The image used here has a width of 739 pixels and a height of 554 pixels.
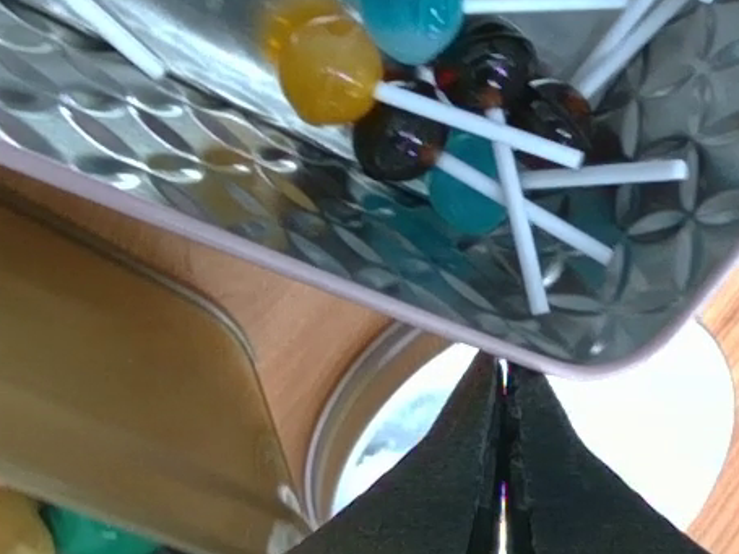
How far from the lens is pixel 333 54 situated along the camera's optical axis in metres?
0.14

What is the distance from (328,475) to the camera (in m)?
0.19

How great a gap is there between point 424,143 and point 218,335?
0.05 metres

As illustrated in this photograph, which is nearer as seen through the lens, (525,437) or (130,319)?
(525,437)

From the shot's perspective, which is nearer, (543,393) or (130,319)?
(543,393)

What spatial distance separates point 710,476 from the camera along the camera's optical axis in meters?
0.21

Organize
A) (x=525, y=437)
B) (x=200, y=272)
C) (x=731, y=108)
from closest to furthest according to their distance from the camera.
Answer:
1. (x=525, y=437)
2. (x=731, y=108)
3. (x=200, y=272)

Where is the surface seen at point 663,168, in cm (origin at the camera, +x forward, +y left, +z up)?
(13.9, -4.0, 1.5)

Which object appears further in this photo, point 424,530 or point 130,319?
point 130,319

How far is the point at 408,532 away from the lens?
86mm

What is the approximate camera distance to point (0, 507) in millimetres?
158

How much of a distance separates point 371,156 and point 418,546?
7.5 cm

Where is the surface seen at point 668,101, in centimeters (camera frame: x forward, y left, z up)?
(14.5, -4.2, 2.5)

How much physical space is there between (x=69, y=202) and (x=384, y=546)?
92 millimetres

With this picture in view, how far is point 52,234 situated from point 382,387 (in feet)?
0.19

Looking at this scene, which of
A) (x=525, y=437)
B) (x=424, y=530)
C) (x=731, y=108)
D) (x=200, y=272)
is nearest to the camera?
(x=424, y=530)

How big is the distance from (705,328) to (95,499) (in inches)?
5.28

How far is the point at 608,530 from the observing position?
85 mm

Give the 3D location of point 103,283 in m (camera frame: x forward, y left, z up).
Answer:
(0.156, 0.037, -0.001)

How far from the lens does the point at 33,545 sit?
162mm

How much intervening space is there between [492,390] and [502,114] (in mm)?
42

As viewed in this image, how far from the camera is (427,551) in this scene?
0.08 meters

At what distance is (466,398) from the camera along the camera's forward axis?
0.12 metres
